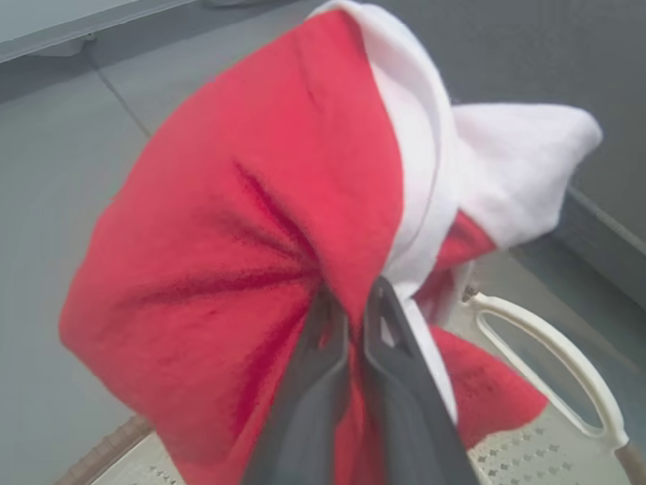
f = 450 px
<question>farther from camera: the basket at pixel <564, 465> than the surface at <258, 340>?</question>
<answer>Yes.</answer>
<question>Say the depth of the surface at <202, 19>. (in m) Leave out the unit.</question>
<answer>0.714</answer>
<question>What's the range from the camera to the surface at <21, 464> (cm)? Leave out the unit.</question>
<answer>36.5</answer>
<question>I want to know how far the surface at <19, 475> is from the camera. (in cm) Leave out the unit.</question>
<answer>36.0</answer>
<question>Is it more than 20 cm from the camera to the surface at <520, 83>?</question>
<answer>Yes.</answer>
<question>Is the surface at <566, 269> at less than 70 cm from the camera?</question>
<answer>Yes.</answer>
